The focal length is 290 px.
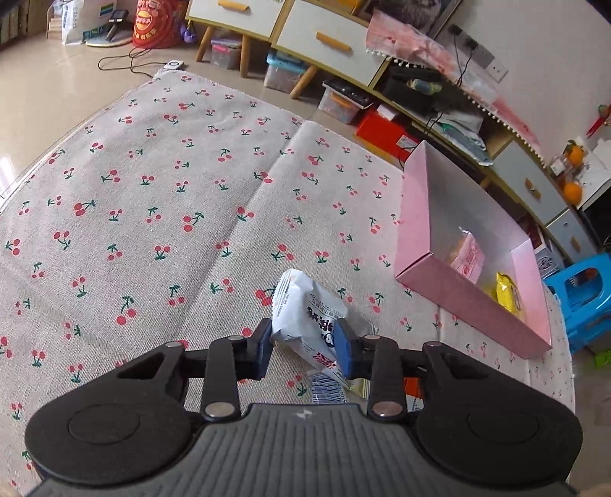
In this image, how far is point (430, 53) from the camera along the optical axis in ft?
2.230

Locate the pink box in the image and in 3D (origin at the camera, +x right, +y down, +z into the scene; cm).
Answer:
(469, 298), at (14.8, 3.5, 22.1)

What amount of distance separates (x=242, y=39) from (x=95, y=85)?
568 millimetres

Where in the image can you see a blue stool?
(585, 291)

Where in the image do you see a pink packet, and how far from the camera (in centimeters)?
(467, 254), 25.3 centimeters

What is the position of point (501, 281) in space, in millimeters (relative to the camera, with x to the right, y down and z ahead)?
(245, 27, 288)

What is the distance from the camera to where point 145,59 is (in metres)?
0.802

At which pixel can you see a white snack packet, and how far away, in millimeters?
(309, 317), 141 millimeters

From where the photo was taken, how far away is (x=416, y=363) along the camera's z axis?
90mm

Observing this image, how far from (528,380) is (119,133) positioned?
53.3 cm

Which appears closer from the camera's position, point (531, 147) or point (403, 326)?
point (403, 326)

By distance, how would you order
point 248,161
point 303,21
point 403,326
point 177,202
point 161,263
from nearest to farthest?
point 161,263, point 177,202, point 403,326, point 248,161, point 303,21

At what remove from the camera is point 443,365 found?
77mm

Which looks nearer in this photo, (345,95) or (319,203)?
(319,203)

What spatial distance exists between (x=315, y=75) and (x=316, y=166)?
860 millimetres

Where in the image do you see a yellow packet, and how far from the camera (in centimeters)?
(507, 292), 27.5 centimeters

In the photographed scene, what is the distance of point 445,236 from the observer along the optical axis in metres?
0.303

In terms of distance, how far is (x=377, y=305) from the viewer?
0.215 meters

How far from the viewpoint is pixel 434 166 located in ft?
1.068

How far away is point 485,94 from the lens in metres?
0.719

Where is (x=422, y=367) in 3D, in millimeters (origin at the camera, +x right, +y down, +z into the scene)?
(41, 37, 87)

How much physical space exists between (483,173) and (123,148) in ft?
4.035
